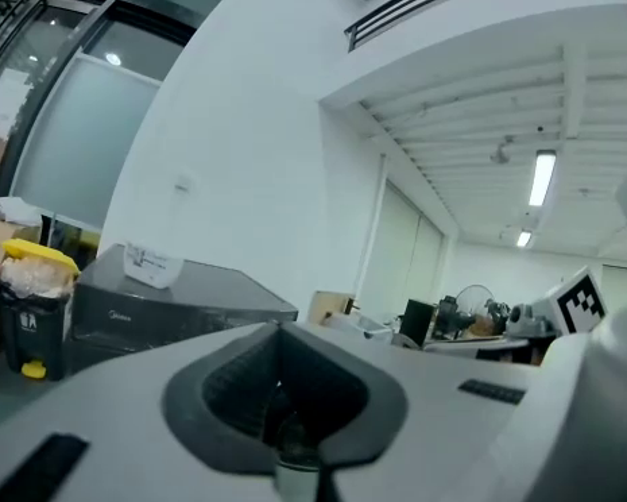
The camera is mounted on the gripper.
> How far does the camera sit from the point at (88, 220), in m?
I'd estimate 0.878 meters.
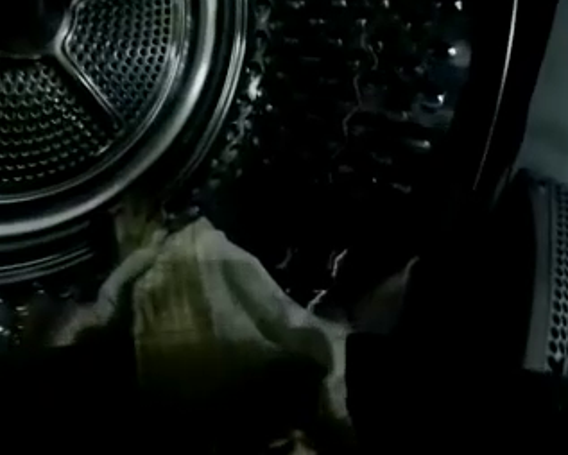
> How far does the camera sit from the point at (13, 233), in m?
I'd estimate 0.209 meters.
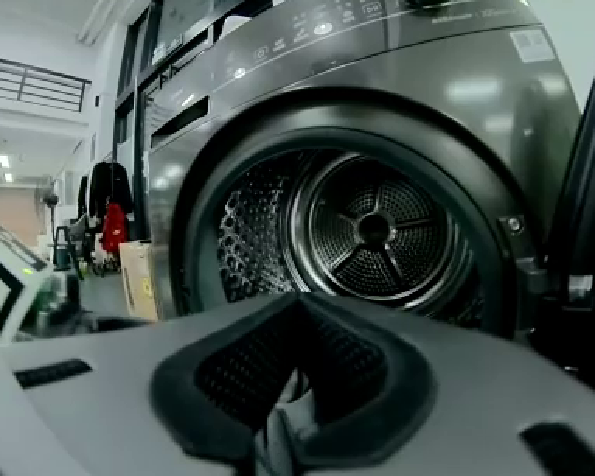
> How far does the camera sit from the point at (342, 77), in m?
I'd estimate 0.181 meters.
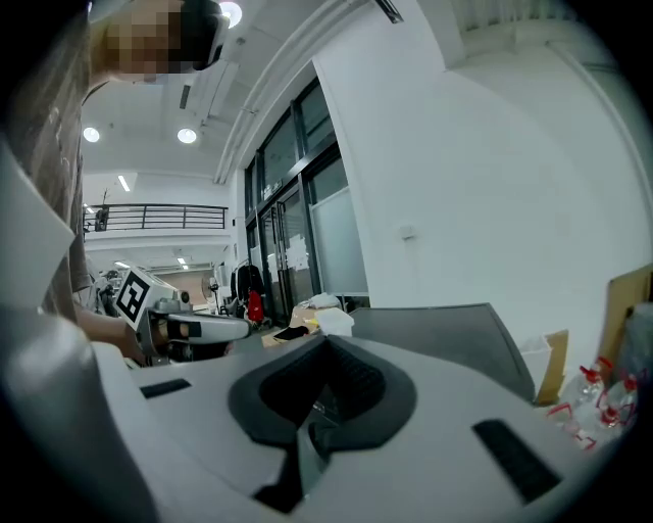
> How far does the camera sit from the point at (237, 223), in m?
I'd estimate 3.938 meters.
